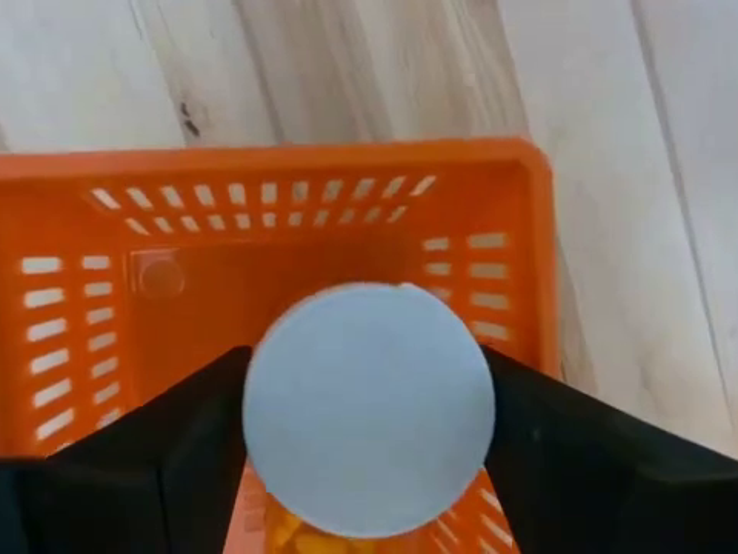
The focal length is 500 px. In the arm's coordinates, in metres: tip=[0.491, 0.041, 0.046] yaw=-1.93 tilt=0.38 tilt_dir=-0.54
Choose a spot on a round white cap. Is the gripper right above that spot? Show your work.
Round white cap: at (371, 403)
Going straight down, the gripper lands at: (365, 368)
Gap right in the image ~ -0.002 m
Gap up in the image ~ -0.002 m
Image right, in the arm's axes = (cos(yaw), sin(yaw)) = (cos(-1.93), sin(-1.93)) = (-0.352, -0.936)
Image up, in the arm's axes = (-sin(yaw), cos(yaw)) = (0.936, -0.352)
Move = gap right * image right + gap up * image up = -0.002 * (-0.352, -0.936) + (-0.002) * (0.936, -0.352) = (-0.001, 0.003) m
Target = tip + move = (0.491, 0.041) + (-0.001, 0.003) = (0.490, 0.044) m
Length of the move = sqrt((-0.001)**2 + 0.003**2) = 0.003 m
Lined up (within 0.02 m)? 0.003 < 0.02, so yes
